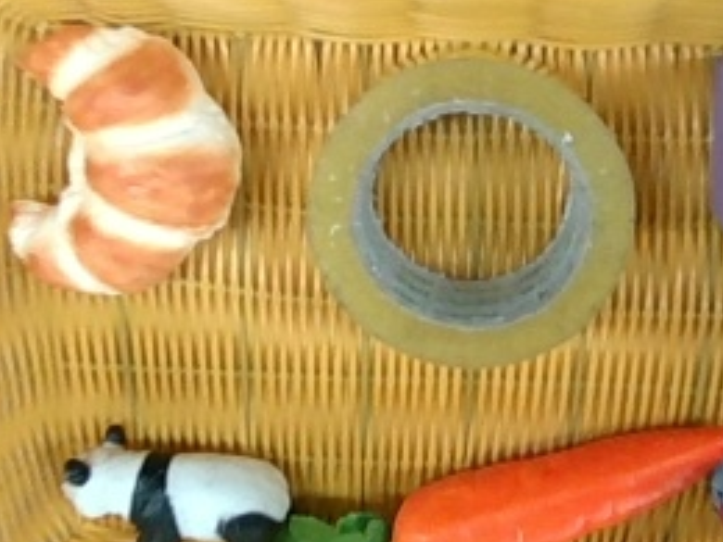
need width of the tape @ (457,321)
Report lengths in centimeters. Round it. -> 11
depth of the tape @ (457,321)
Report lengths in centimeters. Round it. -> 39
